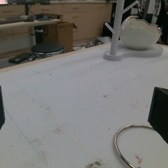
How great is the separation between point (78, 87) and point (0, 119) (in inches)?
10.55

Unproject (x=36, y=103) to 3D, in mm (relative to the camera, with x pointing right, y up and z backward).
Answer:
(-90, -36, -275)

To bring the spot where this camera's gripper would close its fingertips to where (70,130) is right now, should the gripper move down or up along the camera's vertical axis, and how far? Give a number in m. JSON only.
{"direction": "down", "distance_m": 0.061}

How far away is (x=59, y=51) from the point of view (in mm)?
1300

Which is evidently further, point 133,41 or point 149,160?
point 133,41

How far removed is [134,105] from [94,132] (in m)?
0.10

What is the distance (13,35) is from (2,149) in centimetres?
203.2

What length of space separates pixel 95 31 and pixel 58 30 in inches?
48.11

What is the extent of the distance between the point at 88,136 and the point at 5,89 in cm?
21.0

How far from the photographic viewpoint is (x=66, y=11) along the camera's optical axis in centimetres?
260.7

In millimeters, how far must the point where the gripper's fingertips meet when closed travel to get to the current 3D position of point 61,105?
165

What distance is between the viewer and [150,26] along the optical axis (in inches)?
23.48

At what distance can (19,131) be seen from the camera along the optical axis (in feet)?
0.69

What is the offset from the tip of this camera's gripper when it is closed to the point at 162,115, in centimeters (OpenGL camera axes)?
(5.1, -1.0, 2.2)

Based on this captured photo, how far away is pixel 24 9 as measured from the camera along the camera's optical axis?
84.50 inches

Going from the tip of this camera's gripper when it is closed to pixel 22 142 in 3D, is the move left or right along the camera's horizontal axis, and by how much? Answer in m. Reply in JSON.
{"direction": "left", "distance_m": 0.075}

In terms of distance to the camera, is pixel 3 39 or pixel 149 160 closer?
pixel 149 160

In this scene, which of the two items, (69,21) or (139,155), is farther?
(69,21)

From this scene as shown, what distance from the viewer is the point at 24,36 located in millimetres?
1996

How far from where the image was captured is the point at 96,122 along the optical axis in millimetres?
241

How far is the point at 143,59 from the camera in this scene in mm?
519

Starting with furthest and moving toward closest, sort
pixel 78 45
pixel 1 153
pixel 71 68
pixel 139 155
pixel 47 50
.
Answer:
pixel 78 45, pixel 47 50, pixel 71 68, pixel 139 155, pixel 1 153

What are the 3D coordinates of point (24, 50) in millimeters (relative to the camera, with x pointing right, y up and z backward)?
(-864, 482, -2093)

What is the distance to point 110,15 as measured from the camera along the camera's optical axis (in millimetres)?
3342

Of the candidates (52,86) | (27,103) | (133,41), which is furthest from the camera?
(133,41)

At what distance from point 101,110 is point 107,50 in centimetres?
38.5

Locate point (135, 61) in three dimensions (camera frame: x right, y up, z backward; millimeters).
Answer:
(159, 72, -508)
